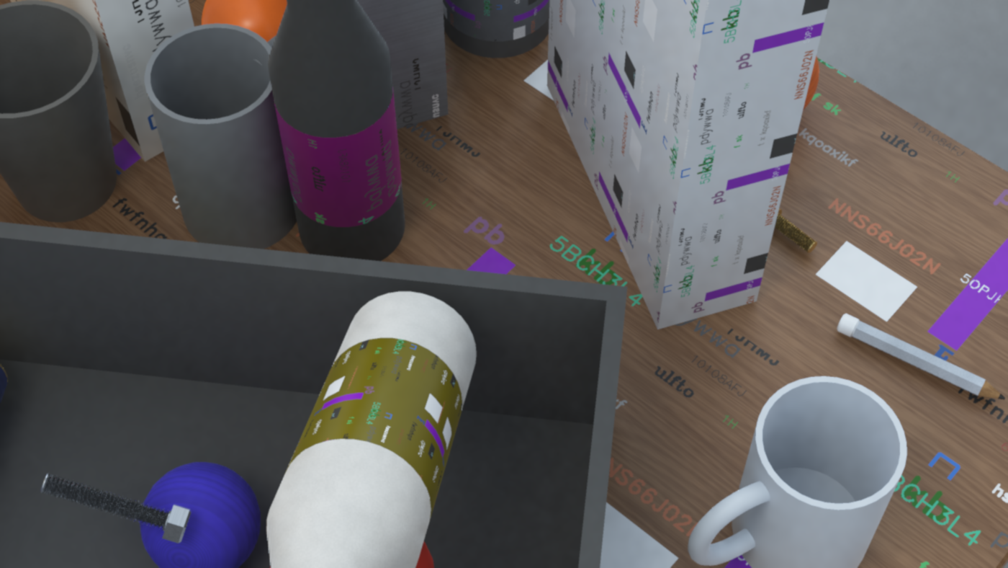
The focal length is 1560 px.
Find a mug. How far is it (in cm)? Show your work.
Pixel: (225, 152)
Opposite edges: (162, 145), (279, 131)
Apparent size = sqrt((279 - 162)^2 + (145 - 131)^2) = 118 px
Actual size: about 6.1 cm
Distance from the camera = focal length * actual size / apparent size = 1560 * 6.1 / 118 = 80.6 cm
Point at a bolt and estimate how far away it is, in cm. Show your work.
Pixel: (147, 514)
Opposite edges: (43, 482), (186, 526)
Apparent size = sqrt((186 - 43)^2 + (526 - 482)^2) = 150 px
Actual size: about 6.7 cm
Distance from the camera = focal length * actual size / apparent size = 1560 * 6.7 / 150 = 69.7 cm
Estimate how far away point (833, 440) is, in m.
0.76
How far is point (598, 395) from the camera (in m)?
0.69
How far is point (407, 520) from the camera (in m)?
0.59
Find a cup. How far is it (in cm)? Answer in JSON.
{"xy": [61, 134], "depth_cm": 81.6}
